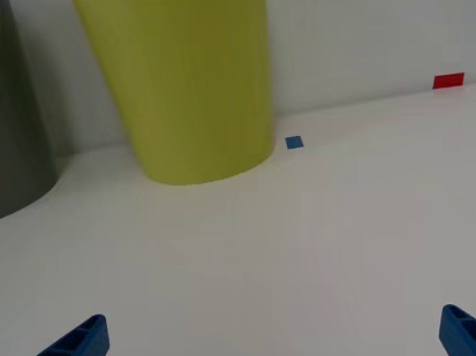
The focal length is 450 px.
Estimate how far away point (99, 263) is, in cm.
36.4
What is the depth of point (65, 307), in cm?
32.0
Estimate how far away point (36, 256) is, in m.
0.39
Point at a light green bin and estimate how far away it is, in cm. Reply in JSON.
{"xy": [186, 47], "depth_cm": 40.2}
